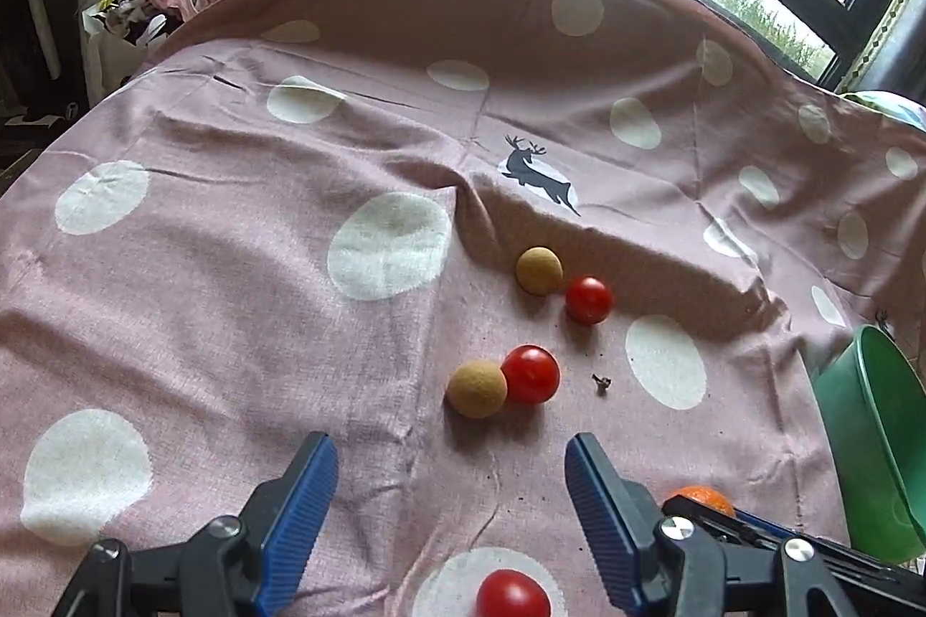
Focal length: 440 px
Prompt: If the photo is trimmed a little at a time from the bottom, which of the tan ball or the red tomato at (512, 605) gets cut off first?
[A] the tan ball [B] the red tomato
Response: [B]

Prompt: Reading the photo as a north-up map, which of the tan ball or the red tomato at (512, 605) would you reach first when walking in from its northern edge?
[A] the red tomato [B] the tan ball
Response: [B]

